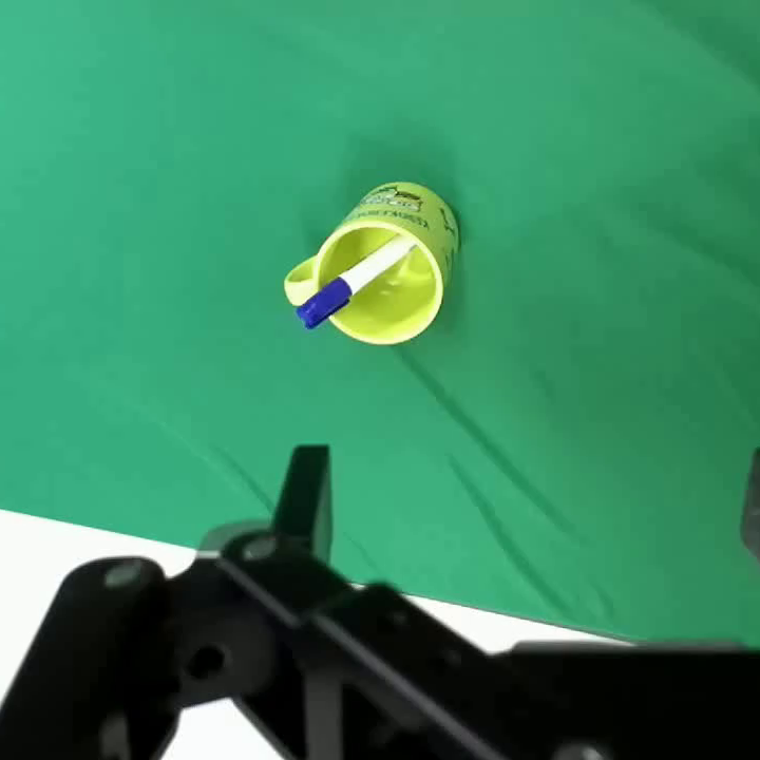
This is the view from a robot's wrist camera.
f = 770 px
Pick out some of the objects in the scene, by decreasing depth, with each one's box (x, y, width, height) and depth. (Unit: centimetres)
- yellow mug: [284, 182, 175, 163]; 55.7 cm
- blue and white marker: [297, 234, 120, 95]; 50.5 cm

